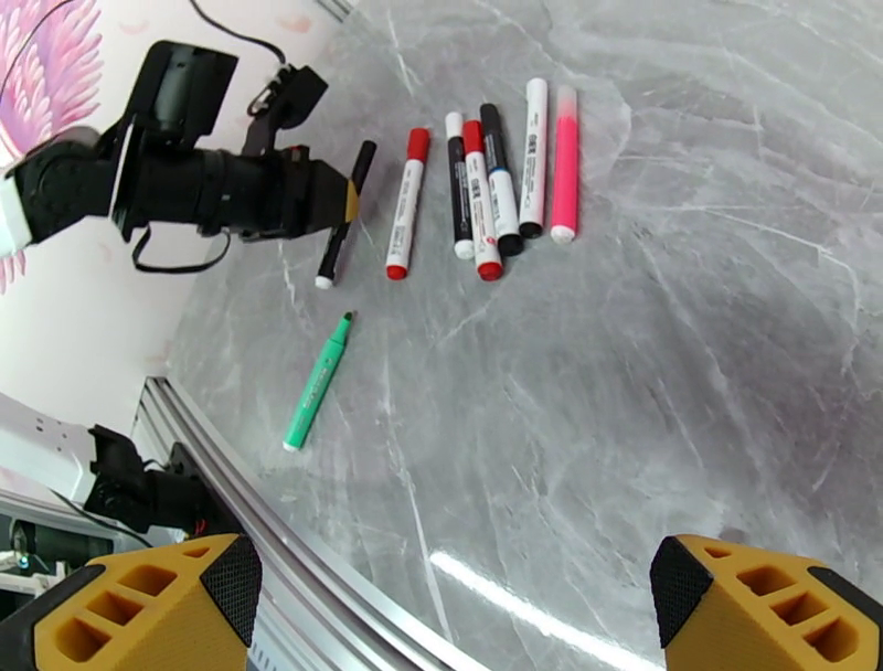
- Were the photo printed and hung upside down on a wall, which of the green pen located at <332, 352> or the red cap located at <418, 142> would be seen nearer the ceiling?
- the green pen
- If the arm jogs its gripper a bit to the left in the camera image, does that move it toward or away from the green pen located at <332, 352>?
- toward
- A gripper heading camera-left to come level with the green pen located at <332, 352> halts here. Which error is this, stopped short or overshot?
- stopped short
